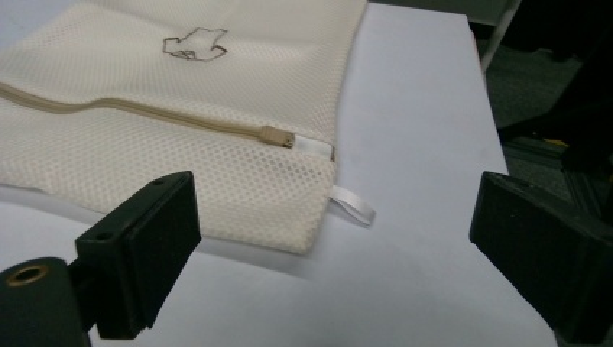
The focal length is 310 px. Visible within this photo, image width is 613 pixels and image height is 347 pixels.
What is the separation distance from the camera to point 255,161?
203 mm

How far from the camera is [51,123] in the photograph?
8.45 inches

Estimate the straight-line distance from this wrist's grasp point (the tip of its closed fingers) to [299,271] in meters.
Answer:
0.062

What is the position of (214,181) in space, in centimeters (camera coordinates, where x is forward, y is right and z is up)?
(19.1, -5.5, -0.4)

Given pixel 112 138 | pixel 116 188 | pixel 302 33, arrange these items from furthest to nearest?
pixel 302 33 → pixel 112 138 → pixel 116 188

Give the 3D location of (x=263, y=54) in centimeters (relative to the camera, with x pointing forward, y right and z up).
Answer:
(28.7, -3.8, 11.0)

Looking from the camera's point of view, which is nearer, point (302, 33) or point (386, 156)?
point (386, 156)

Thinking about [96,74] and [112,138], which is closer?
[112,138]

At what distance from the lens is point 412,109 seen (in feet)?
0.811

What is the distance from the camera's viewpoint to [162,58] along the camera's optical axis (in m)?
0.277

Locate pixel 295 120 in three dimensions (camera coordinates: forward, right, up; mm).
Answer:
(231, -7, 39)

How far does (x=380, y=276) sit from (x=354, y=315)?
2.4cm

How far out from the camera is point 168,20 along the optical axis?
0.324 metres

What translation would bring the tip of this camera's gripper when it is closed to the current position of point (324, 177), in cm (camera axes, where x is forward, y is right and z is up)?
(8.5, 0.3, 0.7)

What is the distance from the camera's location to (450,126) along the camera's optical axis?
9.29 inches

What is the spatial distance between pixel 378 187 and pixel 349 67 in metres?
0.136

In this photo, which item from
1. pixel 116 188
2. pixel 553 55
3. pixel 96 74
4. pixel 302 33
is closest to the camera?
pixel 116 188

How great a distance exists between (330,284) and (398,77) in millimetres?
197

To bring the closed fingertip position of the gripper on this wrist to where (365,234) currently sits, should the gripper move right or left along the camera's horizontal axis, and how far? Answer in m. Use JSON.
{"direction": "right", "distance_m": 0.024}

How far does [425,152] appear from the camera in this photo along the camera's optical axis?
21.7cm

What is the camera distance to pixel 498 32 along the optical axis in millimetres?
1336

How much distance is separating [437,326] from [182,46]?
0.297 metres

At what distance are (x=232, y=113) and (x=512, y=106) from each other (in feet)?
4.814

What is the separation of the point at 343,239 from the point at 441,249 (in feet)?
0.176

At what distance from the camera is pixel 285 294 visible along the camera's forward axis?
0.150 meters

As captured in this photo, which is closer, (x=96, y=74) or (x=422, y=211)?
(x=422, y=211)

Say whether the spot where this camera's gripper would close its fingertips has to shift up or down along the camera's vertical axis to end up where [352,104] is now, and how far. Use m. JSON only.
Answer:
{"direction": "up", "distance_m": 0.063}
